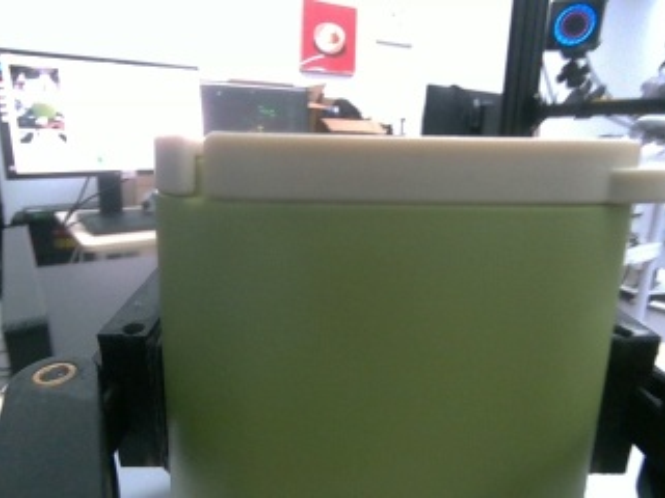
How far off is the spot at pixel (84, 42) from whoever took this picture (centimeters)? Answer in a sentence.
In this image, the depth of the spot at pixel (84, 42) is roughly 252.6 centimeters.
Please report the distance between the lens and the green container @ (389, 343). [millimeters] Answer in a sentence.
The range from the camera to the green container @ (389, 343) is 59 millimeters.
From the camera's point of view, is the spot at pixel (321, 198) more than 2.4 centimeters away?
Yes.
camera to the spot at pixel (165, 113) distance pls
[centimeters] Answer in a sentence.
From the viewpoint of this photo, the spot at pixel (165, 113) is 147.4 centimeters away.
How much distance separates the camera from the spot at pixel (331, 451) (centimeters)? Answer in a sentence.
The spot at pixel (331, 451) appears at a camera distance of 6.2 centimeters.
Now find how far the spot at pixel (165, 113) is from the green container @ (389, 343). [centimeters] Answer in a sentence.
Going straight from the green container @ (389, 343) to the spot at pixel (165, 113) covers 159.4 centimeters.
